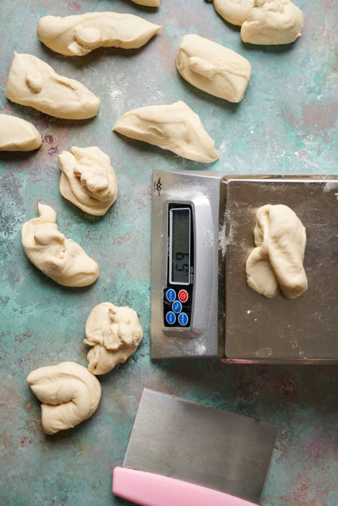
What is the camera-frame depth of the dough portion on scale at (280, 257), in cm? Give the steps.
Opposite edges: (273, 204), (272, 298)
Real span parallel to the image plane ≈ 8.0 cm
Apparent span = sqrt((273 - 272)^2 + (298 - 204)^2) = 94 px
Focal length ≈ 830 px
Distance from the camera = focal length * real span / apparent span = 830 * 8.0 / 94 = 70.6 cm
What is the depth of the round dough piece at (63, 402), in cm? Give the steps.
Opposite edges: (40, 407), (101, 386)
Real span parallel to the image plane ≈ 6.5 cm
Apparent span = sqrt((101 - 40)^2 + (407 - 386)^2) = 65 px
Distance from the camera = focal length * real span / apparent span = 830 * 6.5 / 65 = 83.0 cm
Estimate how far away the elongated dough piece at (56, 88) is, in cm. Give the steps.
Opposite edges: (8, 73), (99, 106)
Real span parallel to the image plane ≈ 9.9 cm
Apparent span = sqrt((99 - 8)^2 + (106 - 73)^2) = 97 px
Distance from the camera = focal length * real span / apparent span = 830 * 9.9 / 97 = 84.7 cm
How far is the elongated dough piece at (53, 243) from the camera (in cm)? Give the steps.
Opposite edges: (38, 204), (97, 278)
Real span parallel to the image plane ≈ 9.7 cm
Apparent span = sqrt((97 - 38)^2 + (278 - 204)^2) = 95 px
Distance from the camera = focal length * real span / apparent span = 830 * 9.7 / 95 = 84.7 cm
